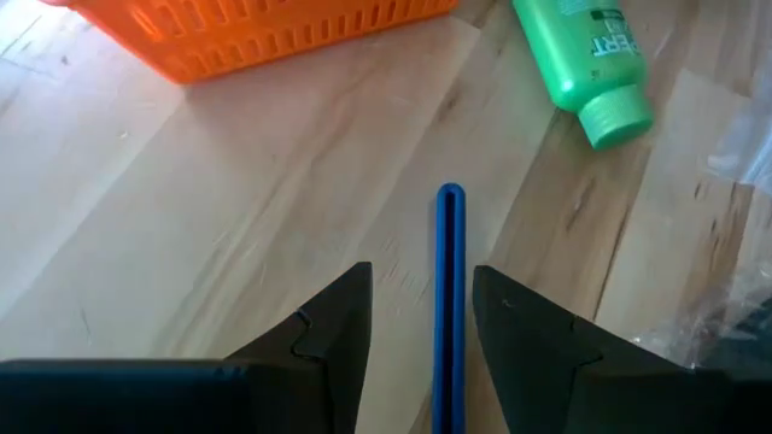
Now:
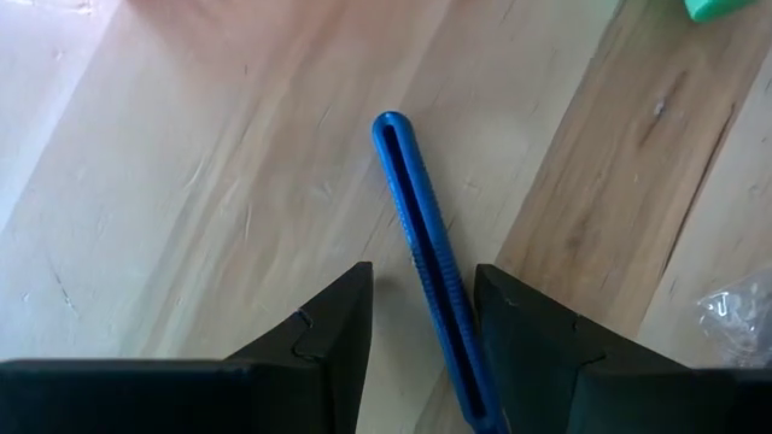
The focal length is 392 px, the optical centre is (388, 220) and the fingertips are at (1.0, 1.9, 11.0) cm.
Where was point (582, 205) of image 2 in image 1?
[528, 271]
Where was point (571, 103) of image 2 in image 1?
[517, 196]
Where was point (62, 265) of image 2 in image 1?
[89, 309]
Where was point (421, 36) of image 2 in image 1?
[408, 145]
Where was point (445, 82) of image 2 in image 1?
[427, 176]
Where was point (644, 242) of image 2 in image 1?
[576, 301]
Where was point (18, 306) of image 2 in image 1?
[40, 340]
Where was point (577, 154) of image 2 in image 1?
[523, 233]
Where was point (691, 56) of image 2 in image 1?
[597, 170]
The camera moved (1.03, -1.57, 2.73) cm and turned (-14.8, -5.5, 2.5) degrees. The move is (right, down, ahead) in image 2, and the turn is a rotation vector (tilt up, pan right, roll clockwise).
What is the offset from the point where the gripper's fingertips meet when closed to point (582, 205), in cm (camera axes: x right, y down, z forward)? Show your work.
Match in image 1: (528, 271)
Lens distortion: small
With the camera's turn undone = (528, 271) rotated by (14.8, 5.5, -2.5) degrees = (573, 162)
Shift in y = 162 − 205 = -43 px
Pixels from centre = 162 − 220 = -58 px
Depth = (focal length × move down − pixels from centre × move ahead) / shift = (392 × (-1.57) − (-58) × 2.73) / (-43) = (-615.44 − (-158.34)) / (-43) = -457.1 / (-43) = 10.6 cm
Right of the camera = (x − centre x) × depth / focal length = (582 − 388) × 10.6 / 392 = 5.2 cm
Down from the camera = (y − centre y) × depth / focal length = (205 − 220) × 10.6 / 392 = -0.4 cm
From the fingertips = (right, down, depth) − fingertips = (5.2, -0.4, 10.6) − (1.0, 1.9, 11.0) = (4.2, -2.3, -0.4) cm
Is that point where the fingertips would close? no
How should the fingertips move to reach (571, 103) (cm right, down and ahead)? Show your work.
Match in image 1: (517, 196)
Lens distortion: small
With the camera's turn undone = (517, 196) rotated by (14.8, 5.5, -2.5) degrees = (565, 80)
Shift in y = 80 − 103 = -23 px
Pixels from centre = 80 − 220 = -140 px
Depth = (focal length × move down − pixels from centre × move ahead) / shift = (392 × (-1.57) − (-140) × 2.73) / (-23) = (-615.44 − (-382.2)) / (-23) = -233.24 / (-23) = 10.1 cm
Right of the camera = (x − centre x) × depth / focal length = (571 − 388) × 10.1 / 392 = 4.7 cm
Down from the camera = (y − centre y) × depth / focal length = (103 − 220) × 10.1 / 392 = -3.0 cm
From the fingertips = (right, down, depth) − fingertips = (4.7, -3.0, 10.1) − (1.0, 1.9, 11.0) = (3.7, -4.9, -0.9) cm
Is that point where the fingertips would close? no
